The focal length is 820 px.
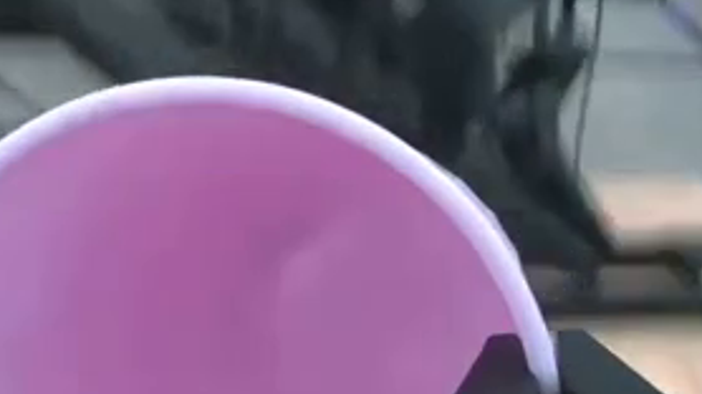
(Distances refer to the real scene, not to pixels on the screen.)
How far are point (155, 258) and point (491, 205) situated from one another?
223 millimetres

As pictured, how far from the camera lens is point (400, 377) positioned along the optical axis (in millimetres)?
138

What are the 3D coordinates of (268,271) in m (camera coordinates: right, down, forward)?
(-0.013, 0.013, 0.140)

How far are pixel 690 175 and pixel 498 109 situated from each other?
7.320 ft

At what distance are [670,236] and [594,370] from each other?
0.554m

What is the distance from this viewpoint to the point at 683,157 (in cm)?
244.4

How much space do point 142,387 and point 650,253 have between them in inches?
20.31

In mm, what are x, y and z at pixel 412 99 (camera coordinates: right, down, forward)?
(27, -40, 343)

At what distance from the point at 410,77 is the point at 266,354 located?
0.217 metres

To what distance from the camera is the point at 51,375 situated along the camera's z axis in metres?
0.128

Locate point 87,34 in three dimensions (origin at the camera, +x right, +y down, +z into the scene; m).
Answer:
(-0.152, -0.095, 0.502)

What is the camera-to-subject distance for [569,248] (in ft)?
1.122

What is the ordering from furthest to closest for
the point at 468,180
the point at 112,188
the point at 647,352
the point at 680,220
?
the point at 680,220, the point at 647,352, the point at 468,180, the point at 112,188

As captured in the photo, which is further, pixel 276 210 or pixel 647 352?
pixel 647 352

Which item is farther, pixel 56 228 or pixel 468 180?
pixel 468 180

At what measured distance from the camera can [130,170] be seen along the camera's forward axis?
119mm

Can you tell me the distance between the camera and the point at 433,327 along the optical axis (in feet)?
0.432

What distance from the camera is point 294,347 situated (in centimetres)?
14.3

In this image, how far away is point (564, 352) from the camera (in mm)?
96

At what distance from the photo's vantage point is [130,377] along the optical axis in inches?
5.38

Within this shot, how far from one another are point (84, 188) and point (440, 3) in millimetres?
239

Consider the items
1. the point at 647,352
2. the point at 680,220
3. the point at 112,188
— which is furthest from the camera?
the point at 680,220
